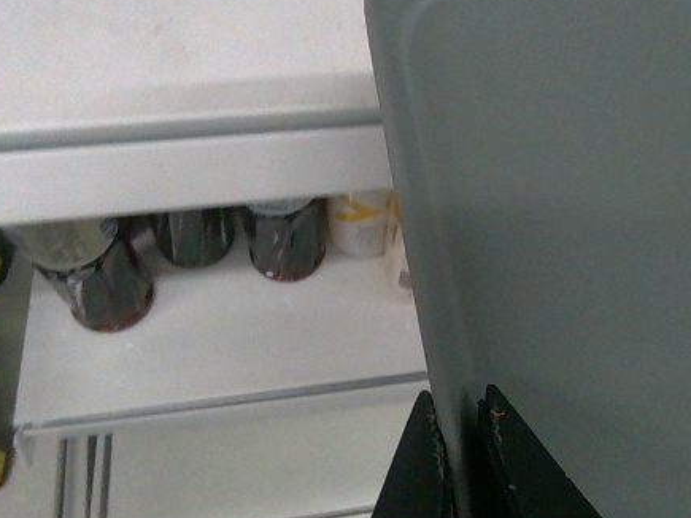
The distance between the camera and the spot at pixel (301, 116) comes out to two hundred forty-four millimetres.
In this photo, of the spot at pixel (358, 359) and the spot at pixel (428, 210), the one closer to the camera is the spot at pixel (428, 210).
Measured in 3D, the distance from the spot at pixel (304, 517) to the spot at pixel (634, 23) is six hundred seventy-four millimetres.
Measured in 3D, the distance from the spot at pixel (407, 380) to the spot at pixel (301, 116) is three hundred thirteen millimetres.
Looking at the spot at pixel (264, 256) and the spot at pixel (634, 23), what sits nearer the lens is the spot at pixel (634, 23).
